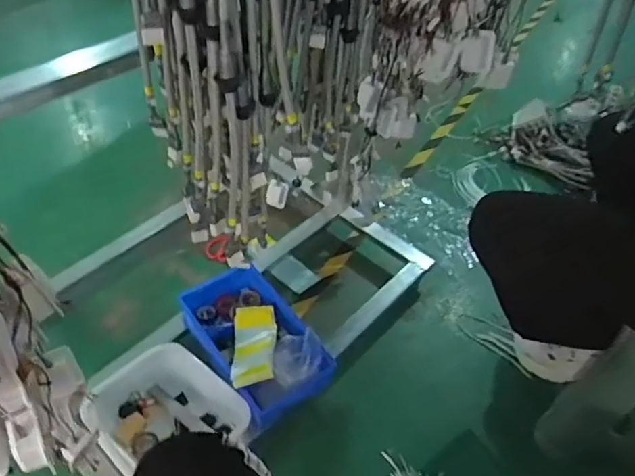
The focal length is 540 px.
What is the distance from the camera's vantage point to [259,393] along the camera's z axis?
109.3 cm

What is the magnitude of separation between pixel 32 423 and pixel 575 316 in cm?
99.7

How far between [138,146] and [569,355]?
189.3 centimetres

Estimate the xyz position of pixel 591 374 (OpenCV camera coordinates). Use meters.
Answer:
(0.537, 0.269, 1.076)

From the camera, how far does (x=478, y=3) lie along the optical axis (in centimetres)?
105.9

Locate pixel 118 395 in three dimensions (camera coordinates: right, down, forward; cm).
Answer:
(-44.5, 35.2, 118.8)

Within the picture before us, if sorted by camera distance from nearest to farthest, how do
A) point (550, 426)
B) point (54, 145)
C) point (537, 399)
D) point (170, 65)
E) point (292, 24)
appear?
point (170, 65) → point (292, 24) → point (550, 426) → point (537, 399) → point (54, 145)

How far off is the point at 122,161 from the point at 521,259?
187.7cm

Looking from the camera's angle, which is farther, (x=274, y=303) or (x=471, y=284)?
(x=471, y=284)

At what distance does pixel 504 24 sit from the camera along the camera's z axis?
3.539 ft

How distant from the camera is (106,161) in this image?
7.941 feet

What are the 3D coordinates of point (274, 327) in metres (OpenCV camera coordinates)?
(-0.096, 0.202, 1.209)

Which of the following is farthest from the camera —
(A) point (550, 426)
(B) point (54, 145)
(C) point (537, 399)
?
(B) point (54, 145)

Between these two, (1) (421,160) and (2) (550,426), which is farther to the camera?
(1) (421,160)

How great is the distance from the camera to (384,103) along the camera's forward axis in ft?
4.069

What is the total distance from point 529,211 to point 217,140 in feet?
2.108

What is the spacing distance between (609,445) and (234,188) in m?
0.925

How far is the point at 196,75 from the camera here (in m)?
0.609

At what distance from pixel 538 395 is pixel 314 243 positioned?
715 mm

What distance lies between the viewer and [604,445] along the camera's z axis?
1.099 metres

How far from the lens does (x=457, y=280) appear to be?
1.578m

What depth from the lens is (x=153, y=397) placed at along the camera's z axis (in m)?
1.184

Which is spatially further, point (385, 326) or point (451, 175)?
point (451, 175)
